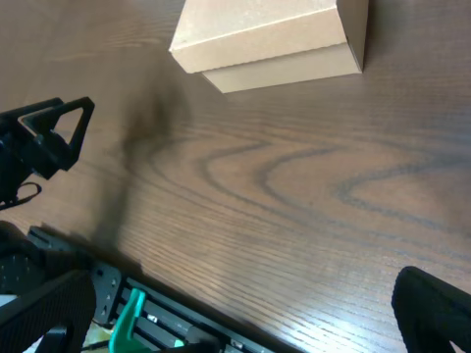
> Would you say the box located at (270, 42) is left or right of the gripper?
Right
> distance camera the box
About 31.8 centimetres
